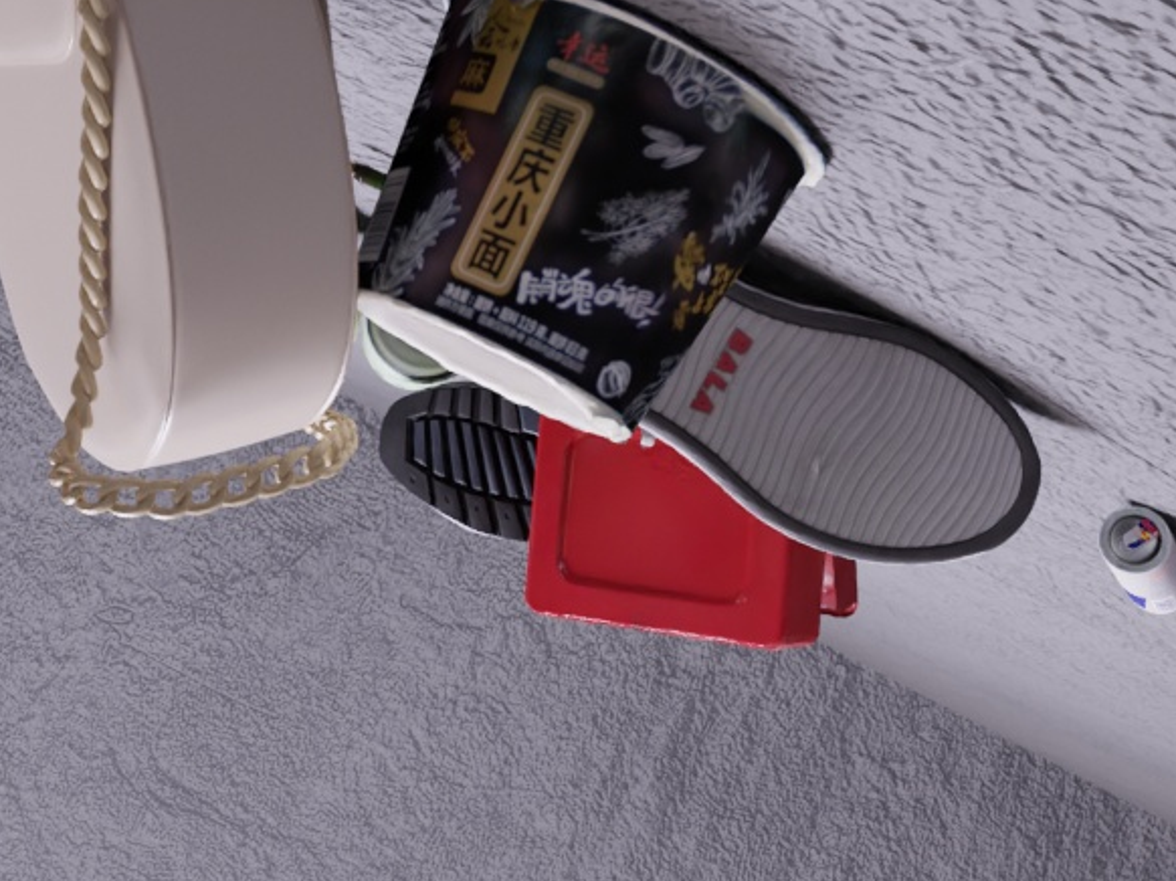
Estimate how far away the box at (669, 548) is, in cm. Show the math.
Edges: (531, 514), (854, 565)
True size ≈ 17.3 cm
Size in pixels = √((854 - 531)² + (565 - 514)²) = 327 px
Focal length ≈ 1850 px
Distance = focal length × true size / size in pixels = 1850 × 17.3 / 327 = 97.9 cm
